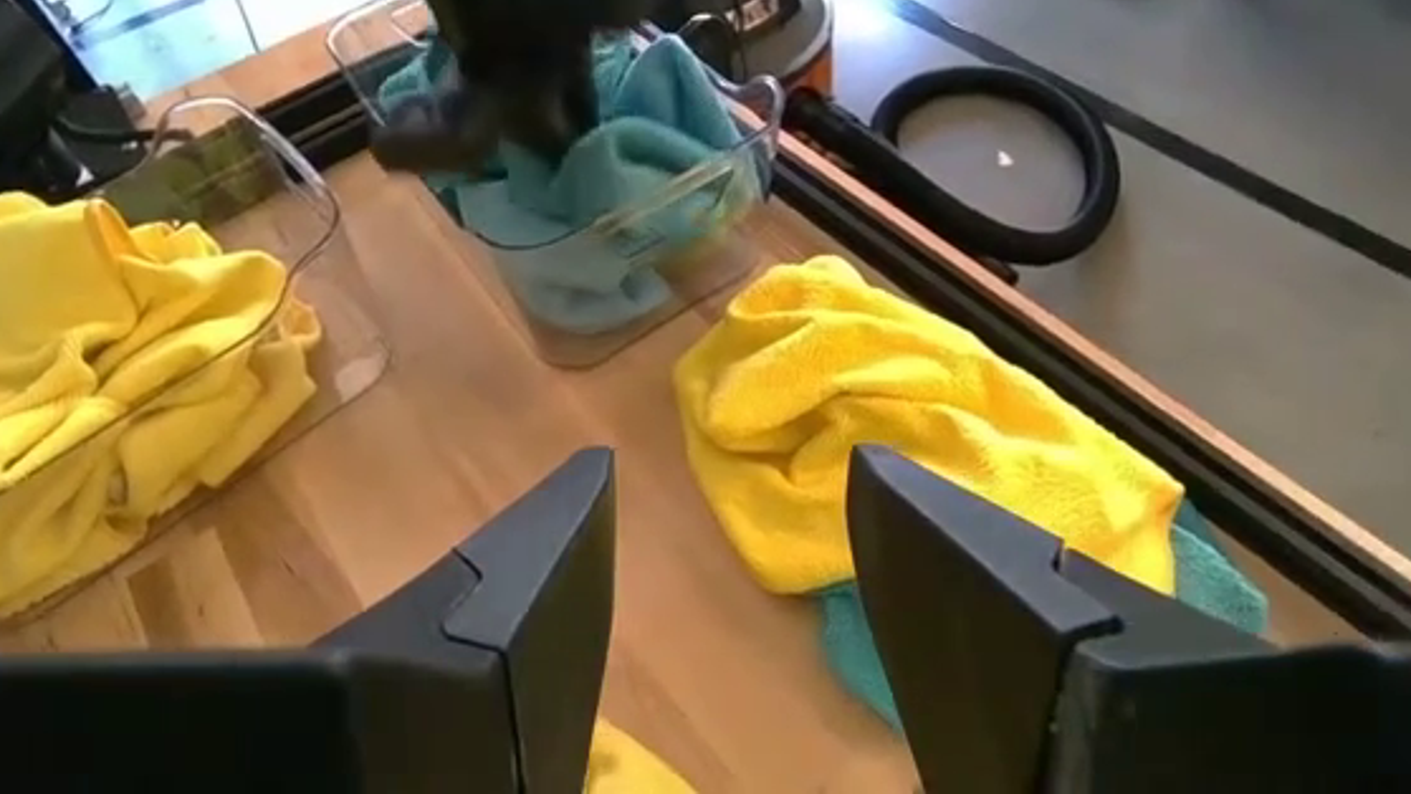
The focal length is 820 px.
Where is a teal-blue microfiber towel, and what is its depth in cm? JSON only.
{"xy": [585, 284], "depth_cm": 40.5}
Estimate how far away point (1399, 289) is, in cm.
144.9
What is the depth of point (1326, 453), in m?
1.270
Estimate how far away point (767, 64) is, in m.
1.278
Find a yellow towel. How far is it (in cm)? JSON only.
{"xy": [69, 317], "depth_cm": 38.3}
